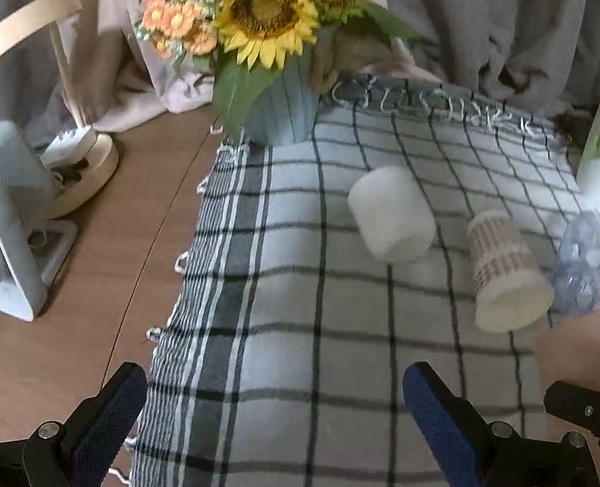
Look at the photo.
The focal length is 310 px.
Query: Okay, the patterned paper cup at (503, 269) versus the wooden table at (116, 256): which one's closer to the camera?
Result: The patterned paper cup.
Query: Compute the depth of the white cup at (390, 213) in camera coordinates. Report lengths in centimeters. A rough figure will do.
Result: Approximately 24 cm.
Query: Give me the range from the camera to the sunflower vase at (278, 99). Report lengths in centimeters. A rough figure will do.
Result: Approximately 34 cm.
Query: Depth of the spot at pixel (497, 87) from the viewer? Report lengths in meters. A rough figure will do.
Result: Approximately 0.41 m.
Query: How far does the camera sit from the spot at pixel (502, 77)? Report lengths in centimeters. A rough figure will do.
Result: Approximately 40 cm.
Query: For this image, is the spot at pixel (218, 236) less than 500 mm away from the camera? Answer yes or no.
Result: Yes.
